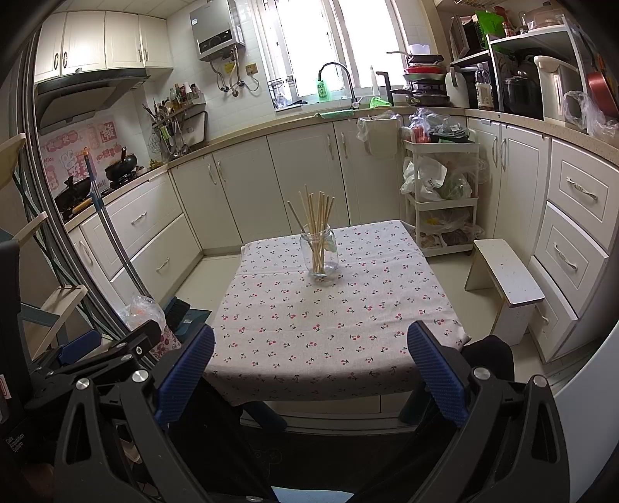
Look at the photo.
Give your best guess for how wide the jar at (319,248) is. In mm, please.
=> Just about 83 millimeters.
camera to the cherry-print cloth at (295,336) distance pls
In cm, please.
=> About 44.2 centimeters.
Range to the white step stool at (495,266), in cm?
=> 68.1 centimeters.
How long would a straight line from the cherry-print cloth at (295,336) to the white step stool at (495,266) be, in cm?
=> 75.3 centimeters
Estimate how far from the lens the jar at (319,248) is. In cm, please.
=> I'd estimate 54.7 centimeters.
